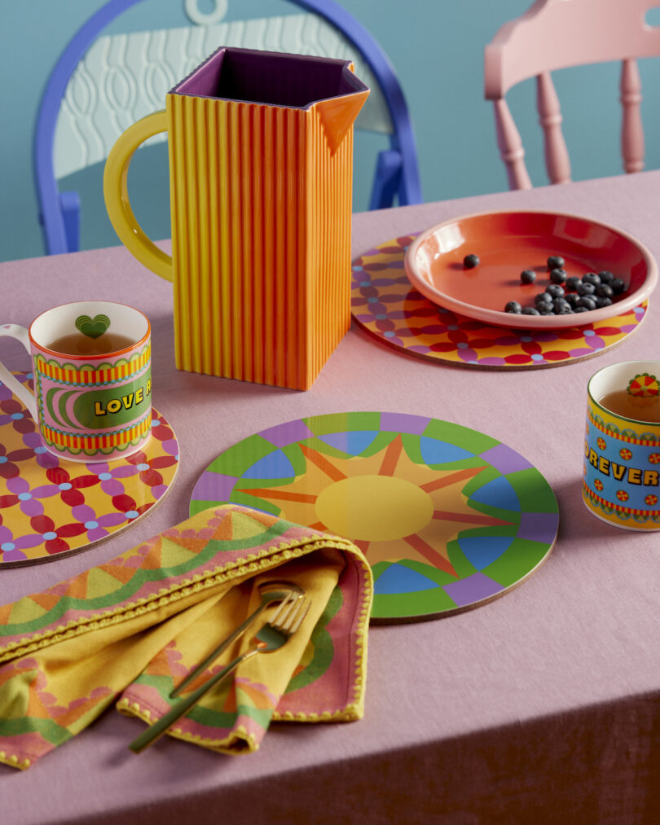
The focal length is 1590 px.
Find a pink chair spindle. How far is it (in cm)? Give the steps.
Location: (632, 118)
Edge pixels: (630, 59), (634, 171)
Size in pixels = sqrt((634 - 630)**2 + (171 - 59)**2) = 112 px
Physical size ~ 14.2 cm
Depth = focal length * physical size / size in pixels = 1590 * 14.2 / 112 = 201.6 cm
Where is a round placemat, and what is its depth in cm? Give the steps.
Location: (400, 504)
Edge pixels: (222, 454), (551, 546)
Size in pixels = sqrt((551 - 222)**2 + (546 - 454)**2) = 342 px
Physical size ~ 24.7 cm
Depth = focal length * physical size / size in pixels = 1590 * 24.7 / 342 = 114.8 cm
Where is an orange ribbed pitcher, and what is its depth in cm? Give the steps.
Location: (252, 211)
Edge pixels: (252, 379), (254, 50)
Size in pixels = sqrt((254 - 252)**2 + (379 - 50)**2) = 329 px
Physical size ~ 25.9 cm
Depth = focal length * physical size / size in pixels = 1590 * 25.9 / 329 = 125.2 cm
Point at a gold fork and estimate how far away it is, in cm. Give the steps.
Location: (259, 644)
Edge pixels: (132, 750), (309, 601)
Size in pixels = sqrt((309 - 132)**2 + (750 - 601)**2) = 231 px
Physical size ~ 14.8 cm
Depth = focal length * physical size / size in pixels = 1590 * 14.8 / 231 = 101.9 cm
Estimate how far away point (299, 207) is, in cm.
121.4
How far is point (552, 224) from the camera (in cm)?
151.3
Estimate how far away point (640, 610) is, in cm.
106.3
